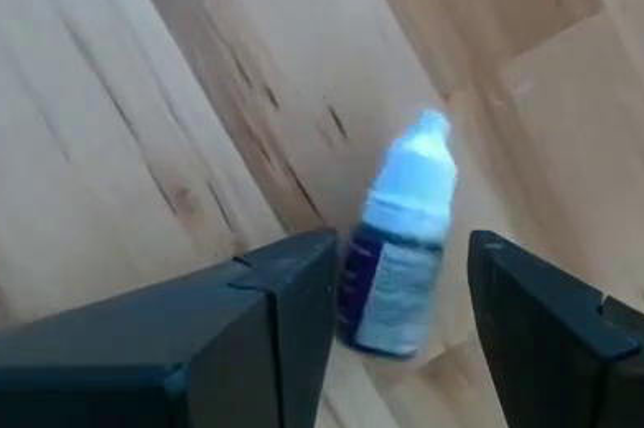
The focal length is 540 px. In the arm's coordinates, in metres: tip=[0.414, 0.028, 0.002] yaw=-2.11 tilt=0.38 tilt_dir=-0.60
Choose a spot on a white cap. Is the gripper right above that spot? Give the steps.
White cap: pixel (412, 188)
Going straight down, the gripper lands at: (410, 252)
Offset right in the image ≈ -0.001 m
Offset up in the image ≈ 0.013 m
Image right, in the arm's axes = (cos(yaw), sin(yaw)) = (cos(-2.11), sin(-2.11)) = (-0.513, -0.858)
Image up, in the arm's axes = (-sin(yaw), cos(yaw)) = (0.858, -0.513)
Move = offset right × image right + offset up × image up = -0.001 × (-0.513, -0.858) + 0.013 × (0.858, -0.513) = (0.012, -0.006) m
Goal = tip + move = (0.414, 0.028) + (0.012, -0.006) = (0.426, 0.022) m
Distance to move = √(0.012² + (-0.006)²) = 0.013 m
Lined up (within 0.02 m)? 0.013 < 0.02, so yes
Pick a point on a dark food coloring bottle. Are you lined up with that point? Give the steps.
Dark food coloring bottle: pixel (394, 249)
Going straight down, the gripper lands at: (410, 252)
Offset right in the image ≈ -0.005 m
Offset up in the image ≈ 0.002 m
Image right, in the arm's axes = (cos(yaw), sin(yaw)) = (cos(-2.11), sin(-2.11)) = (-0.513, -0.858)
Image up, in the arm's axes = (-sin(yaw), cos(yaw)) = (0.858, -0.513)
Move = offset right × image right + offset up × image up = -0.005 × (-0.513, -0.858) + 0.002 × (0.858, -0.513) = (0.004, 0.003) m
Goal = tip + move = (0.414, 0.028) + (0.004, 0.003) = (0.418, 0.031) m
Distance to move = √(0.004² + 0.003²) = 0.005 m
Lined up (within 0.02 m)? 0.005 < 0.02, so yes
